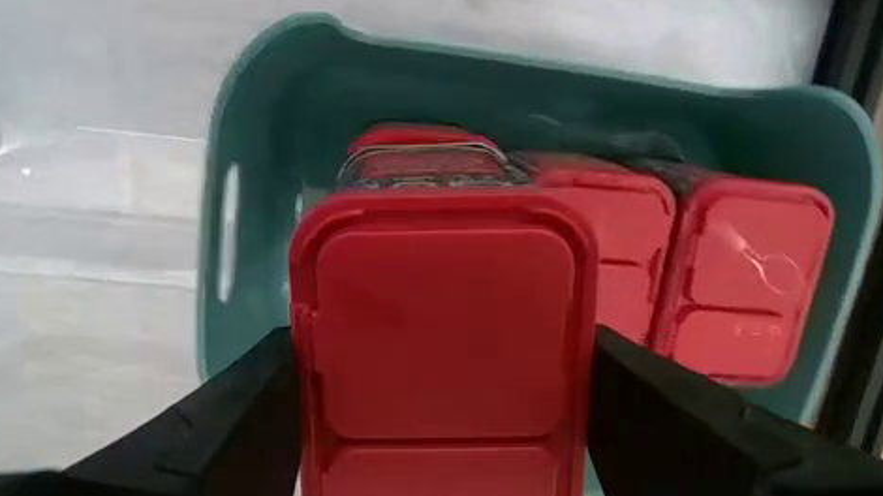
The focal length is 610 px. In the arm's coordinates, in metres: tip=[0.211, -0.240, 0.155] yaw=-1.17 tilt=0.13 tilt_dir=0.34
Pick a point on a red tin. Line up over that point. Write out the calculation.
Red tin: at (446, 386)
Spot straight below the gripper: (445, 352)
Gap right in the picture ≈ -0.001 m
Gap up in the picture ≈ -0.001 m
Picture right, in the arm's axes = (cos(yaw), sin(yaw)) = (cos(-1.17), sin(-1.17)) = (0.390, -0.921)
Picture up, in the arm's axes = (-sin(yaw), cos(yaw)) = (0.921, 0.390)
Move = gap right × picture right + gap up × picture up = -0.001 × (0.390, -0.921) + (-0.001) × (0.921, 0.390) = (-0.001, 0.001) m
Target = tip + move = (0.211, -0.240) + (-0.001, 0.001) = (0.210, -0.239) m
Distance to move = √((-0.001)² + 0.001²) = 0.001 m
Lined up before moving (within 0.02 m)? 0.001 < 0.02, so yes
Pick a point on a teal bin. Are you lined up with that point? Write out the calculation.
Teal bin: at (262, 153)
Spot straight below the gripper: (445, 352)
Gap right in the picture ≈ -0.055 m
Gap up in the picture ≈ 0.026 m
Picture right, in the arm's axes = (cos(yaw), sin(yaw)) = (cos(-1.17), sin(-1.17)) = (0.390, -0.921)
Picture up, in the arm's axes = (-sin(yaw), cos(yaw)) = (0.921, 0.390)
Move = gap right × picture right + gap up × picture up = -0.055 × (0.390, -0.921) + 0.026 × (0.921, 0.390) = (0.002, 0.061) m
Target = tip + move = (0.211, -0.240) + (0.002, 0.061) = (0.213, -0.179) m
Distance to move = √(0.002² + 0.061²) = 0.061 m
Lined up (within 0.02 m)? 0.061 ≥ 0.02, so no
